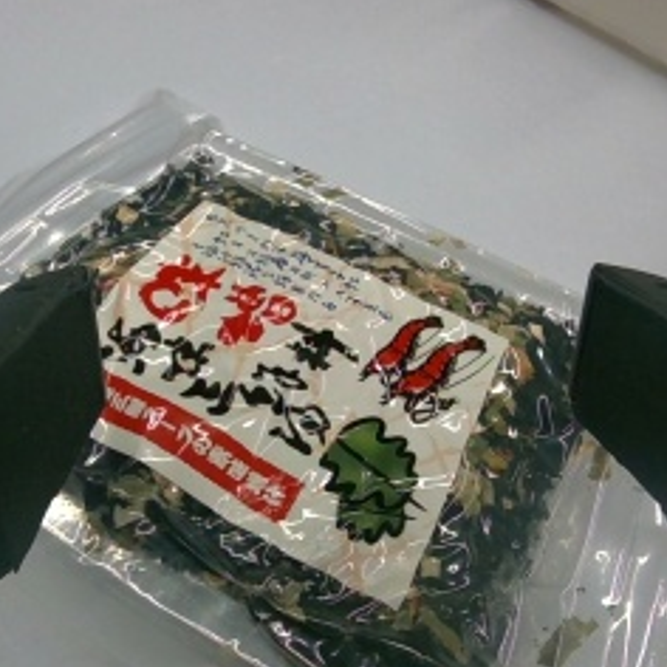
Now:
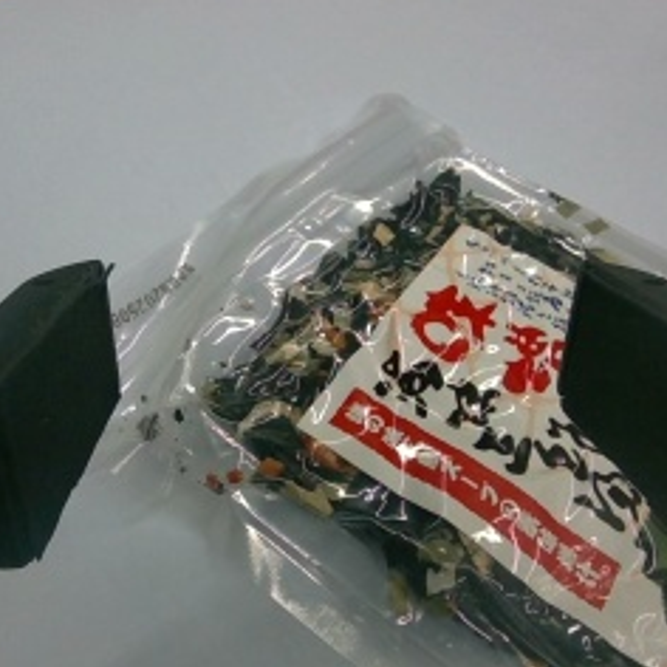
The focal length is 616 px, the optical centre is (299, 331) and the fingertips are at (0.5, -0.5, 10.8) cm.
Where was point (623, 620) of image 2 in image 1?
[298, 530]
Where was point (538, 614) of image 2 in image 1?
[220, 534]
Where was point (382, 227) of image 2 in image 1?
[126, 209]
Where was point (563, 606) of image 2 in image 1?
[245, 524]
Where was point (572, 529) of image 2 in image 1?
[265, 458]
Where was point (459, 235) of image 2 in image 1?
[198, 211]
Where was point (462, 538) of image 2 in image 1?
[154, 476]
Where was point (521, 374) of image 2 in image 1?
[236, 327]
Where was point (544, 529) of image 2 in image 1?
[235, 460]
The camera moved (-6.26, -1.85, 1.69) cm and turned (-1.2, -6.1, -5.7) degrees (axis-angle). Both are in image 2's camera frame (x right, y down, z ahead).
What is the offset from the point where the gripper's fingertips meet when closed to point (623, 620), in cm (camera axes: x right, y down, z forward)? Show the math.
In image 1: (298, 530)
Lens distortion: small
Corrected for the turn = (298, 530) rotated by (1.2, 6.1, 5.7) degrees = (344, 519)
Parallax in x = 344 − 623 = -279 px
Pixels from centre = 344 − 299 = 45 px
Depth = (focal length × move right − pixels from centre × move ahead) / parallax = (616 × (-6.26) − 45 × 1.69) / (-279) = (-3856.16 − 76.05) / (-279) = -3932.21 / (-279) = 14.1 cm
Right of the camera = (x − centre x) × depth / focal length = (623 − 299) × 14.1 / 616 = 7.4 cm
Down from the camera = (y − centre y) × depth / focal length = (620 − 331) × 14.1 / 616 = 6.6 cm
From the fingertips = (right, down, depth) − fingertips = (7.4, 6.6, 14.1) − (0.5, -0.5, 10.8) = (6.9, 7.1, 3.3) cm
Between the fingers? no
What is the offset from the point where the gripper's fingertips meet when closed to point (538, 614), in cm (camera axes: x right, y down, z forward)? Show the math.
In image 1: (220, 534)
Lens distortion: small
Corrected for the turn = (220, 534) rotated by (1.2, 6.1, 5.7) degrees = (267, 512)
Parallax in x = 267 − 538 = -271 px
Pixels from centre = 267 − 299 = -32 px
Depth = (focal length × move right − pixels from centre × move ahead) / parallax = (616 × (-6.26) − (-32) × 1.69) / (-271) = (-3856.16 − (-54.08)) / (-271) = -3802.08 / (-271) = 14.0 cm
Right of the camera = (x − centre x) × depth / focal length = (538 − 299) × 14.0 / 616 = 5.4 cm
Down from the camera = (y − centre y) × depth / focal length = (614 − 331) × 14.0 / 616 = 6.4 cm
From the fingertips = (right, down, depth) − fingertips = (5.4, 6.4, 14.0) − (0.5, -0.5, 10.8) = (4.9, 6.9, 3.2) cm
Between the fingers? no
